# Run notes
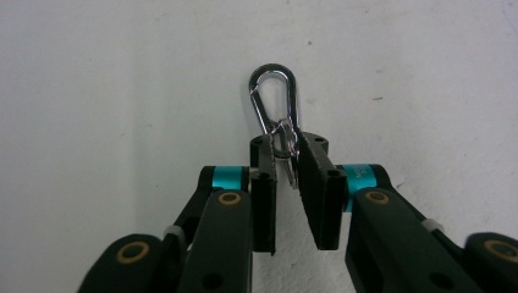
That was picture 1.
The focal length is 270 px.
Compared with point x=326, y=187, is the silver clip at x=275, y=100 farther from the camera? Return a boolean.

True

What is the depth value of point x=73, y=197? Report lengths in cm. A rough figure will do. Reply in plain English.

Somewhere near 13cm.

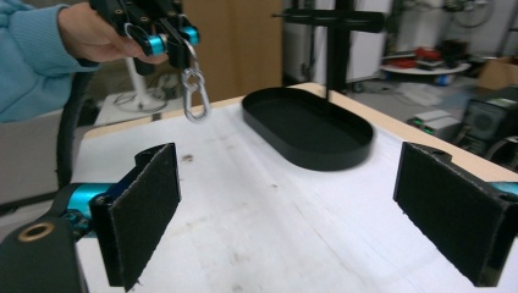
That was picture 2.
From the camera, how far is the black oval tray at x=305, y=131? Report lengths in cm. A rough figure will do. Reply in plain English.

I'd estimate 48cm.

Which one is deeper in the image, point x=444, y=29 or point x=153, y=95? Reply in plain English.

Point x=444, y=29 is more distant.

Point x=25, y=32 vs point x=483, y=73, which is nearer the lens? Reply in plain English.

Point x=25, y=32 is the nearer one.

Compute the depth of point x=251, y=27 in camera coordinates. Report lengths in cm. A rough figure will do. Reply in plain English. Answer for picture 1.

About 14cm.

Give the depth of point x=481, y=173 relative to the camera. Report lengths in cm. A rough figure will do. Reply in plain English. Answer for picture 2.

Looks like 36cm.

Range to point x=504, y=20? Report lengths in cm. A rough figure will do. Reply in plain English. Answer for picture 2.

258cm.

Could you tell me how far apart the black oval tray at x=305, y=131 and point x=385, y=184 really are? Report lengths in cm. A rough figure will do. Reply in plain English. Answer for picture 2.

I'd say 17cm.

